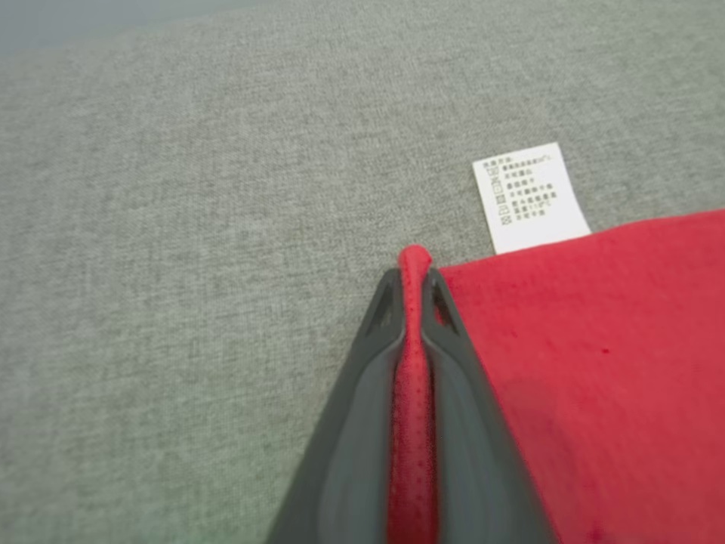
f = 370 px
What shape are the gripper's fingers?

Tapered, narrowing toward the tips

the depth at the red cloth at (673, 363)? No need to be exact. Reply in plain English.

The distance between the lens and the red cloth at (673, 363) is 3 inches.

how far between the spot at (306, 329) and the spot at (530, 196)
No need to be exact. Reply in plain English.

The estimated distance from the spot at (530, 196) to the spot at (306, 329) is 3 inches.

Using depth, how far is the spot at (92, 332) from the red cloth at (673, 363)? No need to be exact. Reply in plain English.

The red cloth at (673, 363) lies at a distance from the spot at (92, 332) of about 5 inches.

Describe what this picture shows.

A gripper pinches the edge of a red cloth with a printed label, which lies on a grey woven-looking surface.

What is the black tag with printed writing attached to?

The tag is actually white, and it sticks out from the edge of the red cloth.

